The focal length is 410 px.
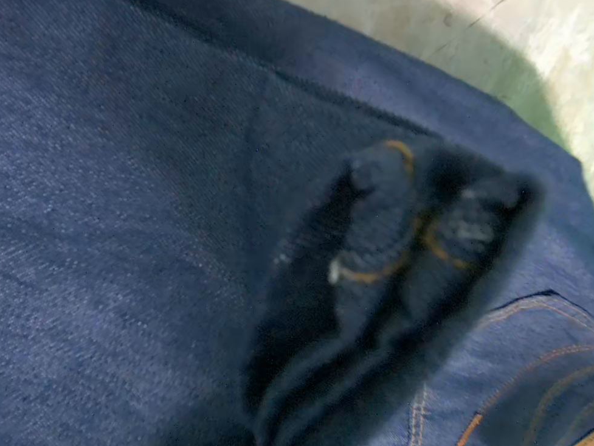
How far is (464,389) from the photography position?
257mm

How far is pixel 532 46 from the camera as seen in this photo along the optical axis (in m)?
0.19

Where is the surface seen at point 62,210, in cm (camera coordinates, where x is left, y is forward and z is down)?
(6.5, 11.0, -0.3)

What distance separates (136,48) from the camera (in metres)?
0.11

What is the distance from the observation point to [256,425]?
8.8 cm

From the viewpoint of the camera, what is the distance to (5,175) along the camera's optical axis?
10.3 cm

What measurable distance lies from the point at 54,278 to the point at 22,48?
5.8 cm

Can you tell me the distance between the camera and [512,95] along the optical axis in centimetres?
20.0

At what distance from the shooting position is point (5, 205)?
0.10 m

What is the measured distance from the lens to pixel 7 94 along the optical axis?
0.319 feet

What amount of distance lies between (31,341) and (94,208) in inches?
1.62

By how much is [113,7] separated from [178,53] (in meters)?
0.02

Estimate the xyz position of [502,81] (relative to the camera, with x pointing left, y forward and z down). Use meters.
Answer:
(-0.096, 0.193, -0.062)

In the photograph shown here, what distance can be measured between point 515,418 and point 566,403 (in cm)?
5.2

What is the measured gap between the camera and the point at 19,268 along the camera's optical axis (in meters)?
0.11

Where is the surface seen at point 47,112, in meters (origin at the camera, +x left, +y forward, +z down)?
(0.065, 0.102, -0.027)
